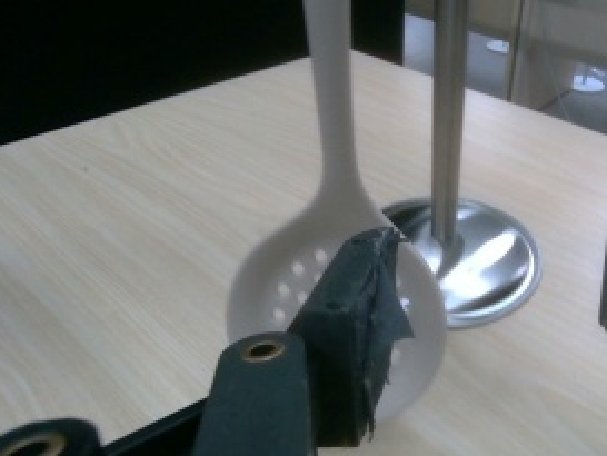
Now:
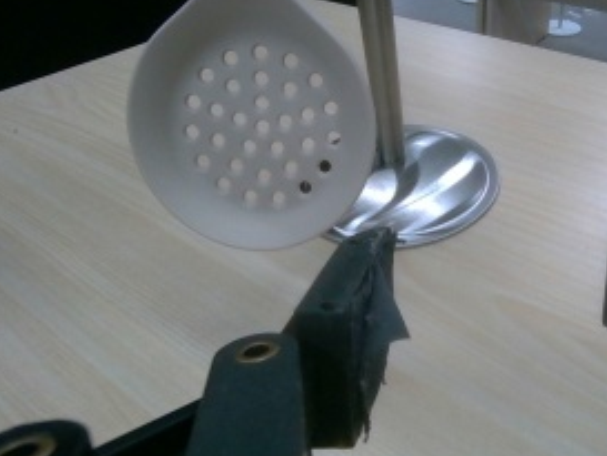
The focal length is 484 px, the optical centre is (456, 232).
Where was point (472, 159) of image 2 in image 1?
[512, 235]
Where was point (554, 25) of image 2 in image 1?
[579, 81]
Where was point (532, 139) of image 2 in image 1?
[572, 222]
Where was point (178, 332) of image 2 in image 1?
hidden
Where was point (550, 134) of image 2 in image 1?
[589, 219]
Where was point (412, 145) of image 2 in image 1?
[458, 215]
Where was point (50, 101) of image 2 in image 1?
[116, 140]
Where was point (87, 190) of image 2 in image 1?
[150, 236]
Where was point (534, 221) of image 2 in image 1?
[574, 310]
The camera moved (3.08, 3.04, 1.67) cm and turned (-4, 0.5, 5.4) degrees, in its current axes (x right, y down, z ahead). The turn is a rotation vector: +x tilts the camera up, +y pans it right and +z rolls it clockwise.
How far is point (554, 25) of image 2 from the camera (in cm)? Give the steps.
In image 1: (579, 81)
Lens distortion: small
With the camera's turn undone = (579, 81) rotated by (4, -0.5, -5.4) degrees = (561, 32)
Parallax in x = 561 - 554 = 7 px, too small to triangulate
Estimated depth: about 249.4 cm
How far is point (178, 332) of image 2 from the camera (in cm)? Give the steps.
In image 1: hidden, so can't triangulate
Estimated depth: about 25.9 cm
